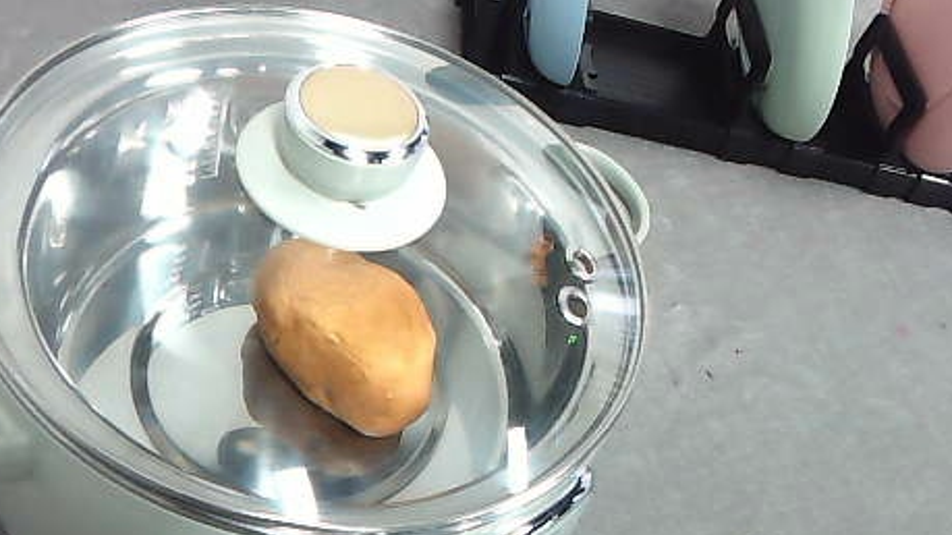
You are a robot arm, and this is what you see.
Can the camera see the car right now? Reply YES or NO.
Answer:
NO
